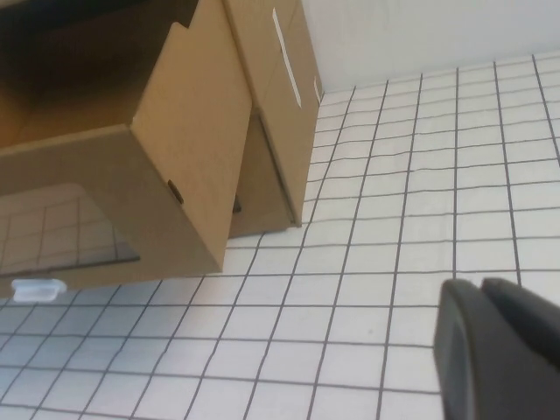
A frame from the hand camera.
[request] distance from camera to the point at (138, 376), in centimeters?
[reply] It's roughly 44.3cm from the lens.
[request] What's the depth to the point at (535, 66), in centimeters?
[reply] The camera is 66.0cm from the point at (535, 66).
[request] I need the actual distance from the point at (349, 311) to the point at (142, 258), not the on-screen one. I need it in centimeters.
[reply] Roughly 18.1cm.
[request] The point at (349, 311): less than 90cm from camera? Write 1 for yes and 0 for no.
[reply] 1
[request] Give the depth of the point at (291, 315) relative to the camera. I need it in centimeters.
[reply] 44.5cm or so.
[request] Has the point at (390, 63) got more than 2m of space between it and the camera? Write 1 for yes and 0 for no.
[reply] 0
